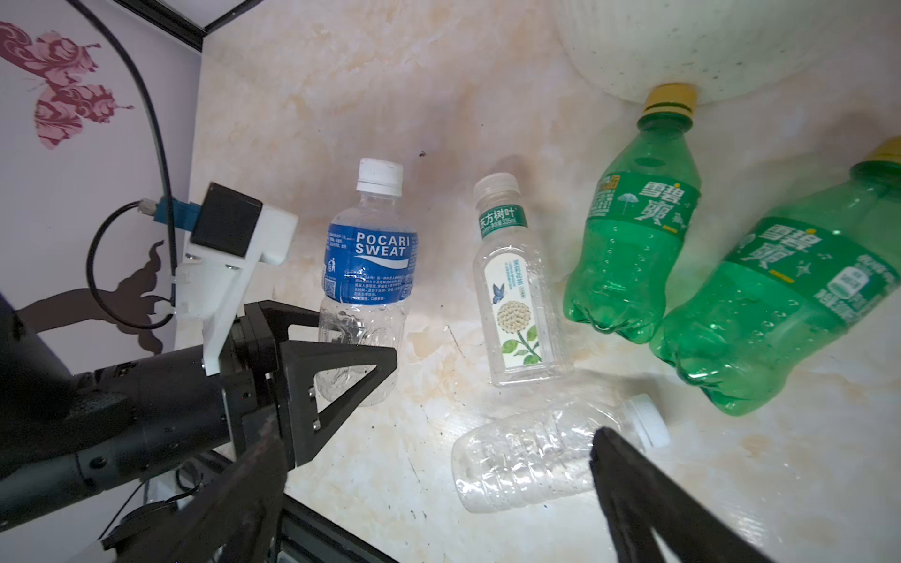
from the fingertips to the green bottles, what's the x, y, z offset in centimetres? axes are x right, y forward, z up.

(12.3, 10.5, 6.4)

